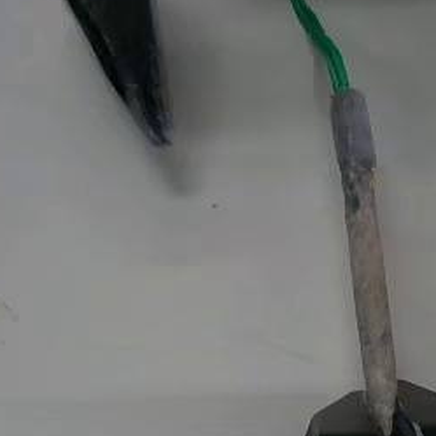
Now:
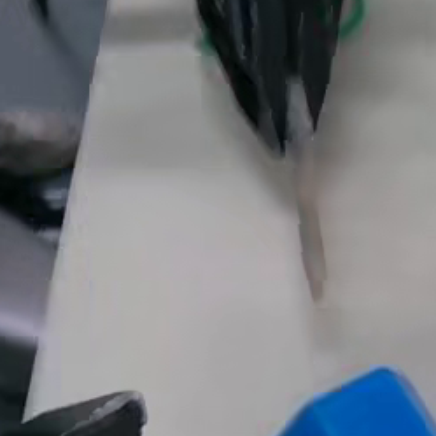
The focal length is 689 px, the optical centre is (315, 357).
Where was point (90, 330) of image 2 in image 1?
[10, 178]
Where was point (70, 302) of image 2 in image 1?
out of view
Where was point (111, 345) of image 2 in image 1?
[39, 195]
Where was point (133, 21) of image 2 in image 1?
out of view
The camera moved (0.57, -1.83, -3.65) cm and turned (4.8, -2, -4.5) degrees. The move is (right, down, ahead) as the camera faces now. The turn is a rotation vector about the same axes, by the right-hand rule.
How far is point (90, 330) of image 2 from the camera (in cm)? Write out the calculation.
In image 1: (10, 178)
Lens distortion: small
Corrected for the turn = (10, 178) rotated by (-4.8, 2, 4.5) degrees = (56, 219)
Disparity in y = 219 - 330 = -111 px
Pixels from centre = 219 - 357 = -138 px
Depth = (focal length * move down - pixels from centre * move ahead) / disparity = (689 * (-1.83) - (-138) * (-3.65)) / (-111) = (-1260.87 - 503.7) / (-111) = -1764.57 / (-111) = 15.9 cm
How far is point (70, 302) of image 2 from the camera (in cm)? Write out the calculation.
In image 1: out of view, so can't triangulate
Depth by eye: about 16.2 cm
